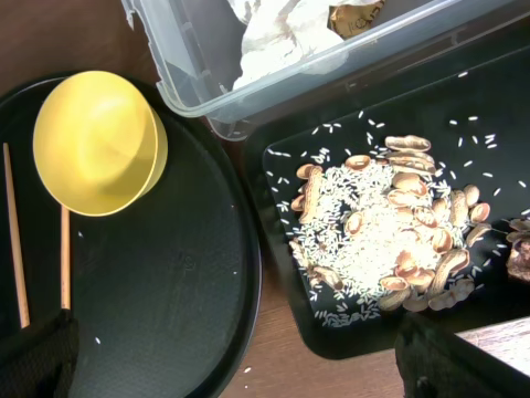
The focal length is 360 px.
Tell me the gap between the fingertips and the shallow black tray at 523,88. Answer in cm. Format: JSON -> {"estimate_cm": 29.6}
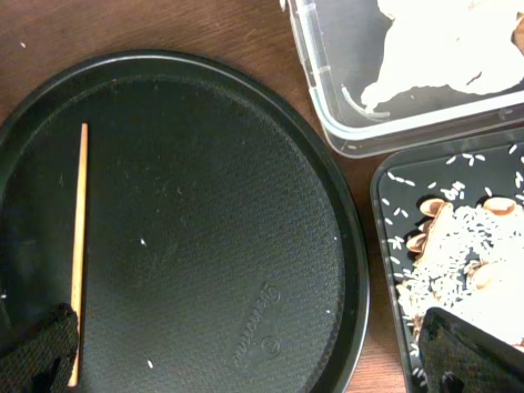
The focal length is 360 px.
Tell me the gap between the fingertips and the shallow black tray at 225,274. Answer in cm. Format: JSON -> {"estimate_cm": 20.1}
